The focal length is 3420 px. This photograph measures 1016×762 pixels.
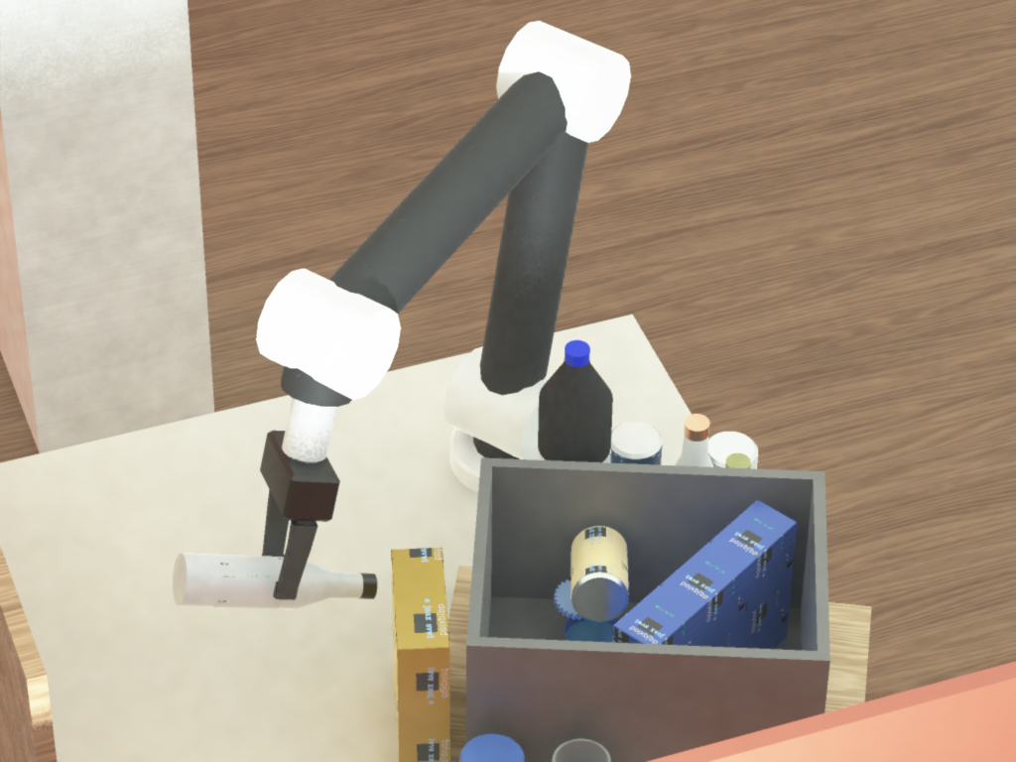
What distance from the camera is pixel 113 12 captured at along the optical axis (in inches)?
184.69

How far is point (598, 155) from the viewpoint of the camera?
5730mm

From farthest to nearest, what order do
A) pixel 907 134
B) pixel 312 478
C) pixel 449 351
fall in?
pixel 907 134, pixel 449 351, pixel 312 478

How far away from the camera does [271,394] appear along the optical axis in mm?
5285

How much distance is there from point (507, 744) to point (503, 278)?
0.611 meters

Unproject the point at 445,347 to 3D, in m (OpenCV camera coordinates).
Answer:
(-0.097, -0.052, 5.369)

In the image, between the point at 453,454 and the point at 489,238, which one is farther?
the point at 489,238

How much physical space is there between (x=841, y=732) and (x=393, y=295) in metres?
0.786

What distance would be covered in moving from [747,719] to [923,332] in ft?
5.552

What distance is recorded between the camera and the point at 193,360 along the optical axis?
16.927 ft

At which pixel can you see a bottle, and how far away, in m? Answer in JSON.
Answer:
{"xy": [259, 582], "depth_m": 3.866}

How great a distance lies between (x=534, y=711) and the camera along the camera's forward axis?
12.567ft

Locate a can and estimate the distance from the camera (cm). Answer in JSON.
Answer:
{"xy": [599, 573], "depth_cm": 391.6}

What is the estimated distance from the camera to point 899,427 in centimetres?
524.3

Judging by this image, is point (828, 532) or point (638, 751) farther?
point (828, 532)

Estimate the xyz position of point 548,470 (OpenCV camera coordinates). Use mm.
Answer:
(47, 104, 3975)

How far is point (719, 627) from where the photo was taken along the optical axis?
3.907 metres

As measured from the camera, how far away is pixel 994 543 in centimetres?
505.9

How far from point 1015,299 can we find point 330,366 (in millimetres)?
2017
